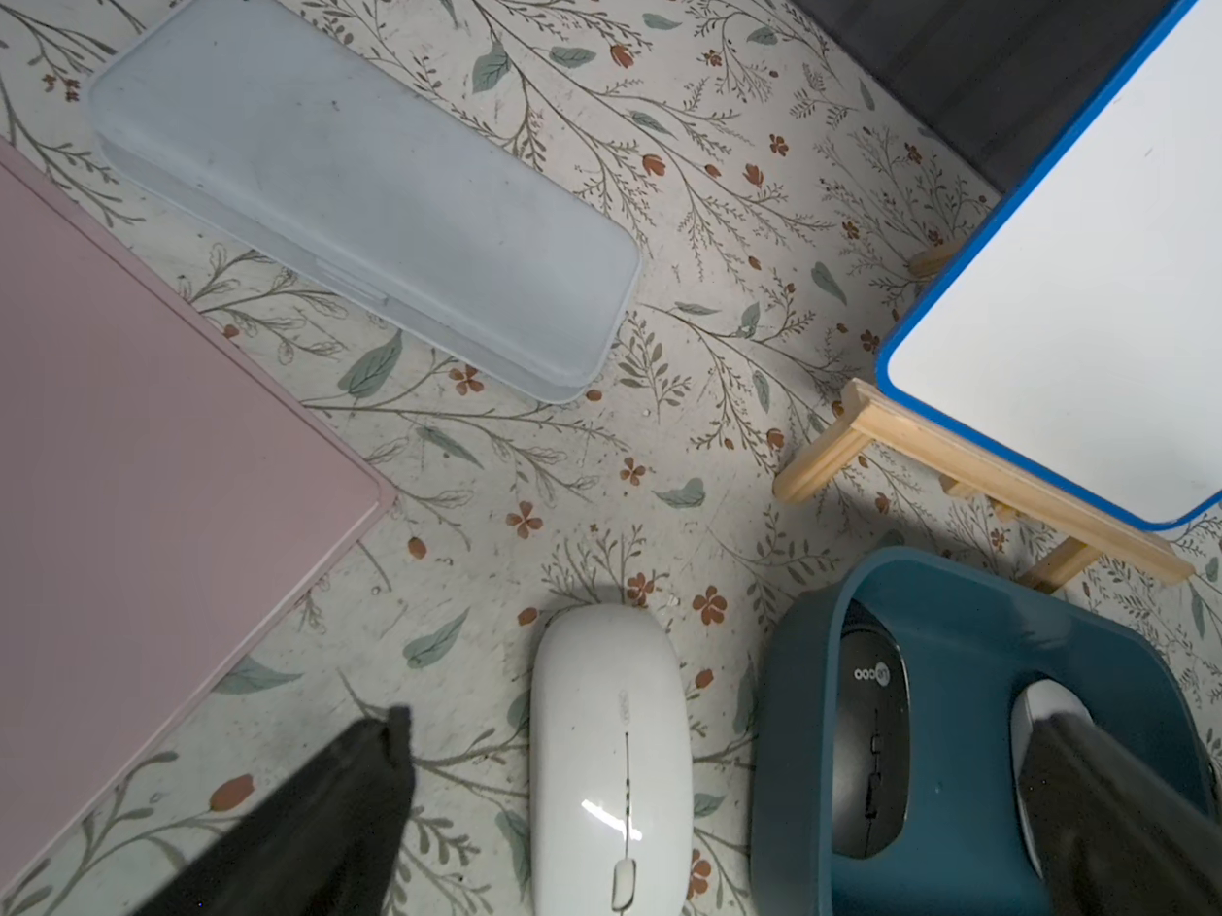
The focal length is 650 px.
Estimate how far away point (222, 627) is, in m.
0.212
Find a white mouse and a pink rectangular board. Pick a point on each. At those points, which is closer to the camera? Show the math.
White mouse: pixel (608, 725), depth ≈ 23.3 cm
Pink rectangular board: pixel (64, 502), depth ≈ 20.4 cm
Comparison: 20.4 < 23.3
Closer: pink rectangular board
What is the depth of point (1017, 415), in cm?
30.1
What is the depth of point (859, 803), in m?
0.277
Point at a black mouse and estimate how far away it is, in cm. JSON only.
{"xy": [874, 688], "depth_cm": 29.2}
